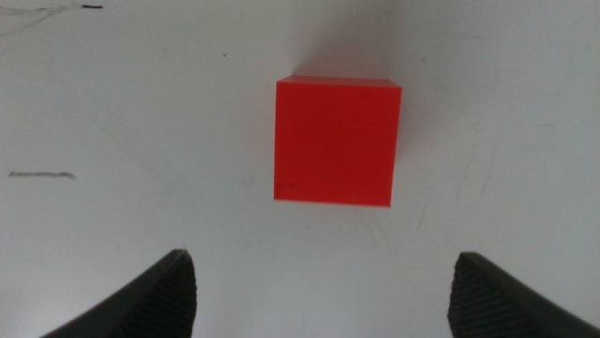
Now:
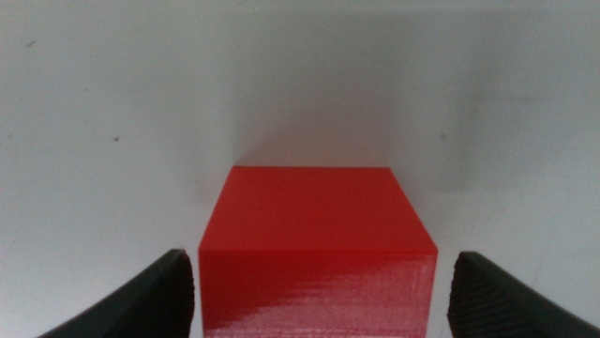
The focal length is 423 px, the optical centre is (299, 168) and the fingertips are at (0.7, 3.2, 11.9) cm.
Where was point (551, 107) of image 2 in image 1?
[492, 42]
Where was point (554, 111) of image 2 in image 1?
[495, 45]
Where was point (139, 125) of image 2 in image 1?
[239, 46]
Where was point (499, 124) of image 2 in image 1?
[459, 52]
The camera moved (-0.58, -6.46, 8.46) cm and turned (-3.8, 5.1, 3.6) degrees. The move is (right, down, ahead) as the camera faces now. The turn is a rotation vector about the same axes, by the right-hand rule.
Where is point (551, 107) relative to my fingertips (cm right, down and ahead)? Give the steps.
Same point in image 1: (492, 42)
Lens distortion: small
With the camera's turn undone = (492, 42) rotated by (3.8, -5.1, -3.6) degrees = (443, 5)
Shift in x = 443 - 551 = -108 px
Pixels from centre = 443 - 299 = 144 px
Depth = (focal length * move right - pixels from centre * move ahead) / shift = (423 * (-0.58) - 144 * 8.46) / (-108) = (-245.34 - 1218.24) / (-108) = -1463.58 / (-108) = 13.6 cm
Right of the camera = (x - centre x) * depth / focal length = (551 - 299) * 13.6 / 423 = 8.1 cm
Down from the camera = (y - centre y) * depth / focal length = (107 - 168) * 13.6 / 423 = -2.0 cm
Offset = (right, down, depth) - fingertips = (8.1, -2.0, 13.6) - (0.7, 3.2, 11.9) = (7.4, -5.2, 1.7) cm
Between the fingers? no
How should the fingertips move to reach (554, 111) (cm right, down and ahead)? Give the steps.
Same point in image 1: (495, 45)
Lens distortion: small
With the camera's turn undone = (495, 45) rotated by (3.8, -5.1, -3.6) degrees = (446, 8)
Shift in x = 446 - 554 = -108 px
Pixels from centre = 446 - 299 = 147 px
Depth = (focal length * move right - pixels from centre * move ahead) / shift = (423 * (-0.58) - 147 * 8.46) / (-108) = (-245.34 - 1243.62) / (-108) = -1488.96 / (-108) = 13.8 cm
Right of the camera = (x - centre x) * depth / focal length = (554 - 299) * 13.8 / 423 = 8.3 cm
Down from the camera = (y - centre y) * depth / focal length = (111 - 168) * 13.8 / 423 = -1.9 cm
Offset = (right, down, depth) - fingertips = (8.3, -1.9, 13.8) - (0.7, 3.2, 11.9) = (7.6, -5.1, 1.9) cm
Between the fingers? no
